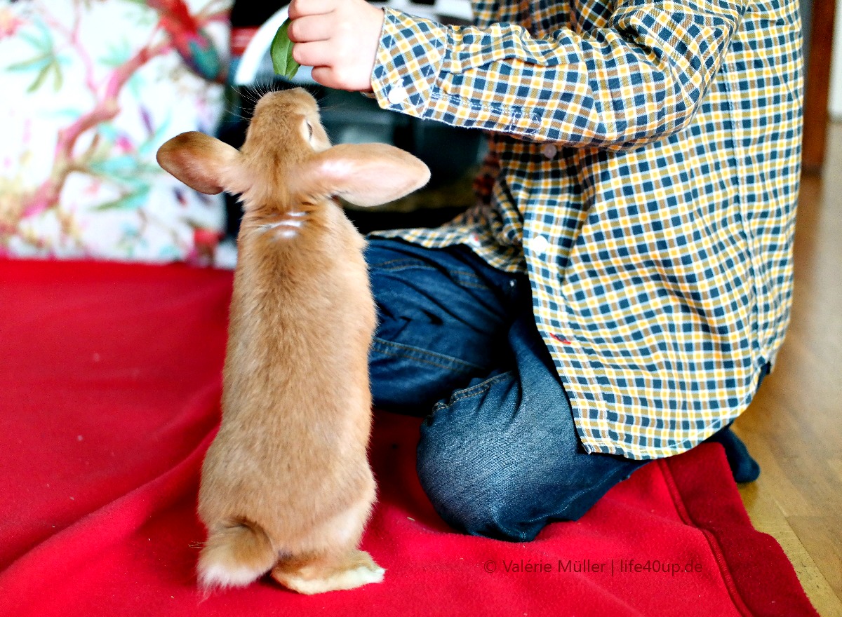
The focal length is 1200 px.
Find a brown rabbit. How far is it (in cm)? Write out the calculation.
Position in the image: (292, 349)
Opposite edges: (288, 585), (296, 88)
Size in pixels = sqrt((296 - 288)**2 + (585 - 88)**2) = 497 px
Physical size ~ 36.0 cm
Depth = focal length * physical size / size in pixels = 1200 * 36.0 / 497 = 86.9 cm
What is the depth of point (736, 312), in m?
1.020
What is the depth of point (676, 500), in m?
1.053
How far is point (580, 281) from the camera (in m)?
1.039
